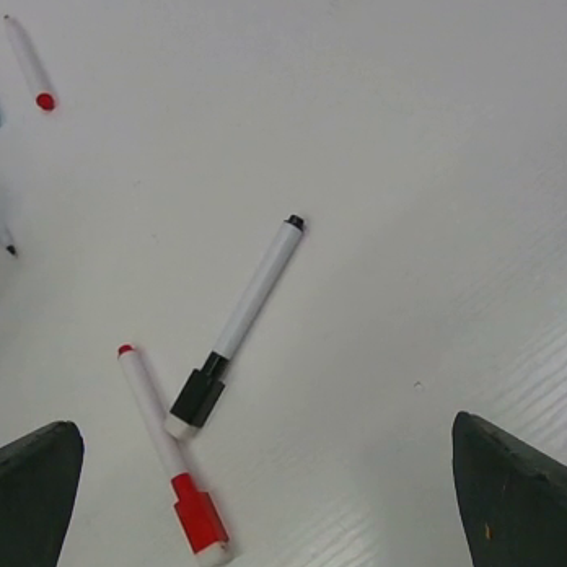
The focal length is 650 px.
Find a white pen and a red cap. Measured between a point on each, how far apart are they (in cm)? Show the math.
White pen: pixel (194, 404), depth: about 28.1 cm
Red cap: pixel (202, 523), depth: about 26.8 cm
Difference in the image plane: about 4.9 cm
Depth difference = 28.1 - 26.8 = 1.3 cm
Total distance = sqrt(difference in the image plane^2 + depth difference^2) = sqrt(4.9^2 + 1.3^2) = 5.1 cm
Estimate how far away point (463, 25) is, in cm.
28.5
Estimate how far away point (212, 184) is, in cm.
31.7
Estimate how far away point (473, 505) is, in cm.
13.4
